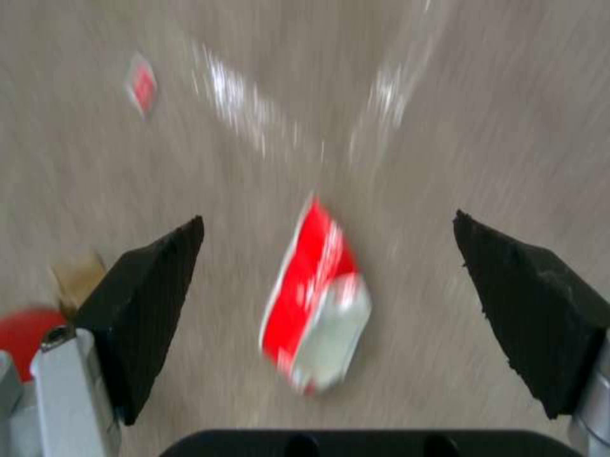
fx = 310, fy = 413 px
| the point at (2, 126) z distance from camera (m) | 0.663 |
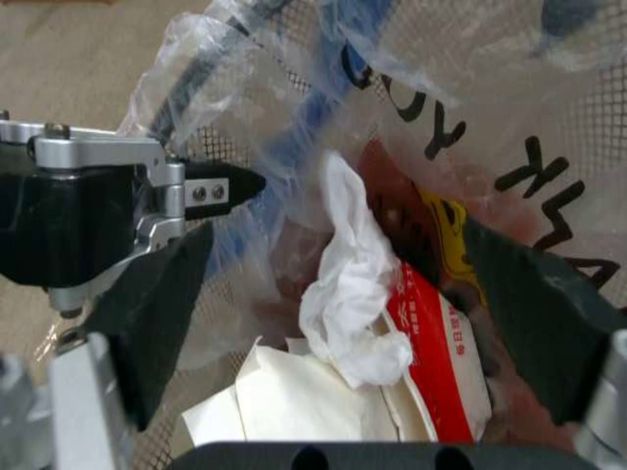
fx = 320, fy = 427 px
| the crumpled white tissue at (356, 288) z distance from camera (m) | 0.216 |
